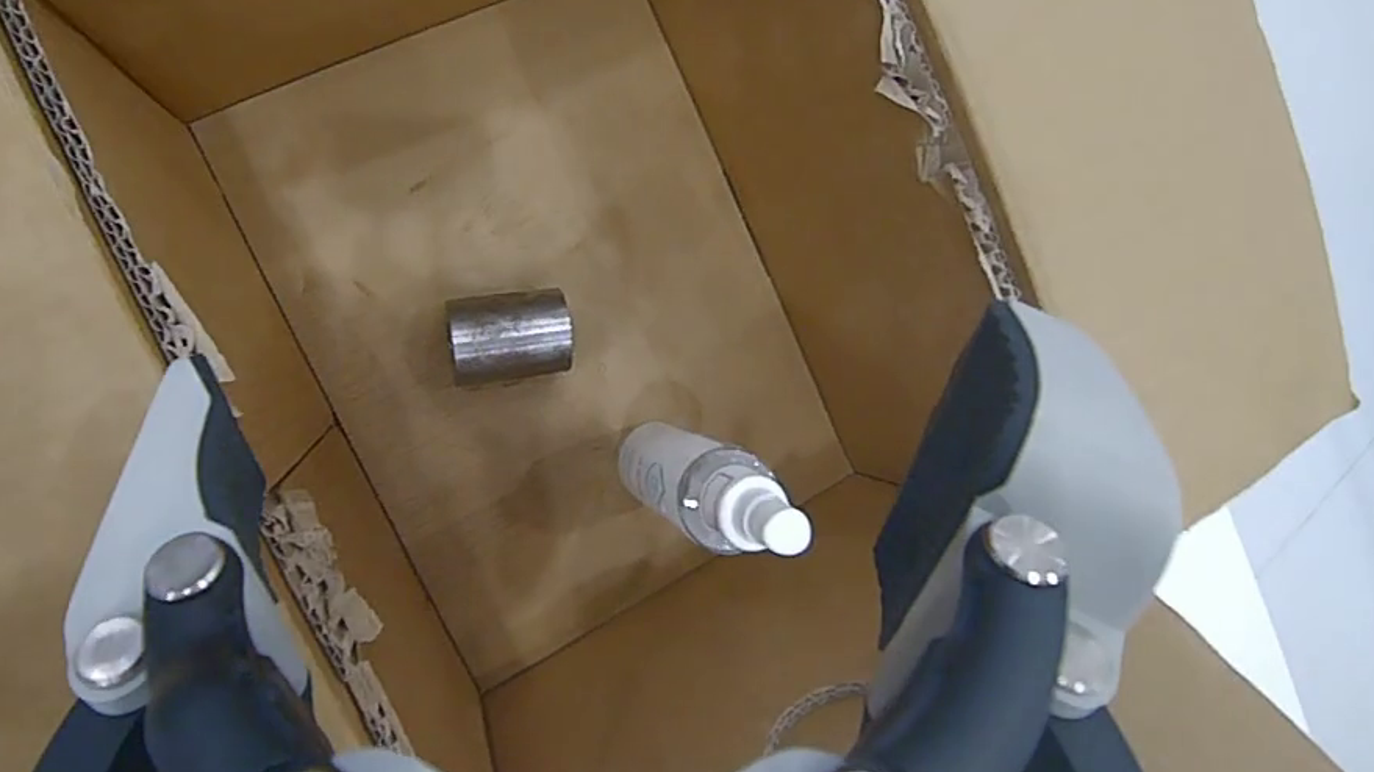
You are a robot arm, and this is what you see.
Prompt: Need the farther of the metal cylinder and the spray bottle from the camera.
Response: The metal cylinder

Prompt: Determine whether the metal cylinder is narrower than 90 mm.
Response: Yep

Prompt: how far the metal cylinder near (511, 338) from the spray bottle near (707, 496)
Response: Roughly 107 mm

